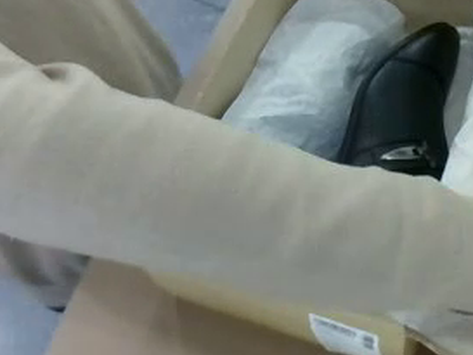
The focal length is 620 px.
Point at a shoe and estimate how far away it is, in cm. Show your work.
Position in the image: (397, 129)
Edges: (359, 88), (444, 101)
Apparent size = sqrt((444 - 359)^2 + (101 - 88)^2) = 86 px
Actual size ≈ 6.6 cm
Depth = focal length * actual size / apparent size = 620 * 6.6 / 86 = 47.6 cm
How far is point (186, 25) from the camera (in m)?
1.832
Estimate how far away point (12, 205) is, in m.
0.284
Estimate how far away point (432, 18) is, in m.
0.547
